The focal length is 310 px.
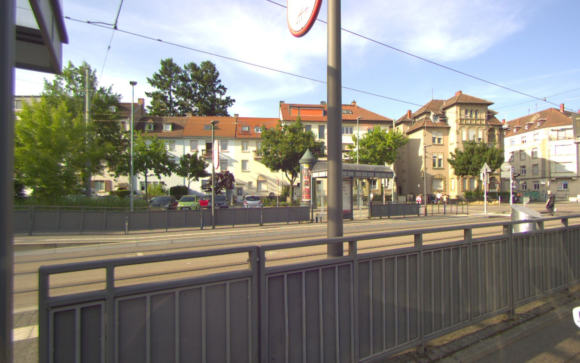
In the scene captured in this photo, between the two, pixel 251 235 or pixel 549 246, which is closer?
pixel 549 246

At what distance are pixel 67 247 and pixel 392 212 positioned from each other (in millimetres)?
16756

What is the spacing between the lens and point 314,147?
1540 inches

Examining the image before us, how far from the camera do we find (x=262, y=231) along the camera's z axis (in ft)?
38.1

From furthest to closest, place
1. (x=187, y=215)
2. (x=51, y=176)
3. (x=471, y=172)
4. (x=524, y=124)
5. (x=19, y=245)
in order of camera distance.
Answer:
(x=524, y=124), (x=471, y=172), (x=51, y=176), (x=187, y=215), (x=19, y=245)

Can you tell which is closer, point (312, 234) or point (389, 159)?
point (312, 234)

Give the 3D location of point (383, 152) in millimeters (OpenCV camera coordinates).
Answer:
(12206, -3622, 40589)

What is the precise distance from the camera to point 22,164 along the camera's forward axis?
62.5 feet

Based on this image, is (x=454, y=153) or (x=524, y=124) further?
(x=524, y=124)

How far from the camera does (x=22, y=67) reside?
8.32ft

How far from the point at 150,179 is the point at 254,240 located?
1652 inches

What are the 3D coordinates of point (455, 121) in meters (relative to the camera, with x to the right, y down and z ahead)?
(27.14, -9.45, 51.23)

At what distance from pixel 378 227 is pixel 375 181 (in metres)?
37.2

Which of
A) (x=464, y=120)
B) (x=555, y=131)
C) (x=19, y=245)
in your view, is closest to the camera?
(x=19, y=245)

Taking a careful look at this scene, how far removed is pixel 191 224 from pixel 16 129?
15.2 meters

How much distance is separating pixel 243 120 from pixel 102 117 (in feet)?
71.2

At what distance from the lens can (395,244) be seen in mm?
9109

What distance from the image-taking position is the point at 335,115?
2142 millimetres

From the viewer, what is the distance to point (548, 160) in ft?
204

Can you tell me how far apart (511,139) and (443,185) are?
32805 mm

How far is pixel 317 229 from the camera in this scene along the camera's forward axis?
505 inches

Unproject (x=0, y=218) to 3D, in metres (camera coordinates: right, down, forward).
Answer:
(-9.37, 1.15, 9.93)

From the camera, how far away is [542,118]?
65.4m
